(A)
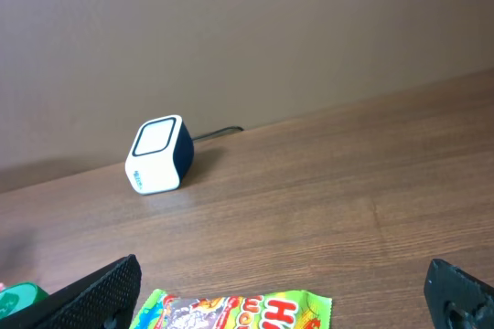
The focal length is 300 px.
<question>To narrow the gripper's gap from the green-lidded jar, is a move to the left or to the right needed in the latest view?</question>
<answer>left</answer>
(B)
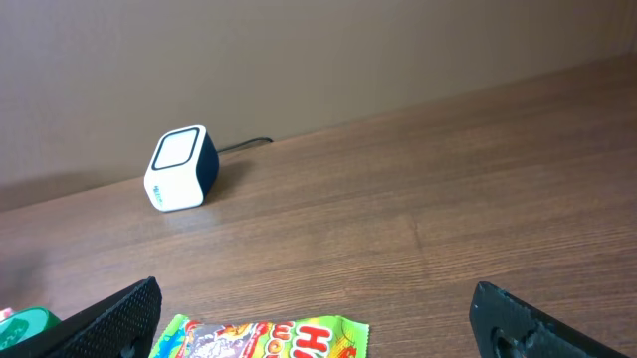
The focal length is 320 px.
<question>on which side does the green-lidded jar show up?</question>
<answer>left</answer>
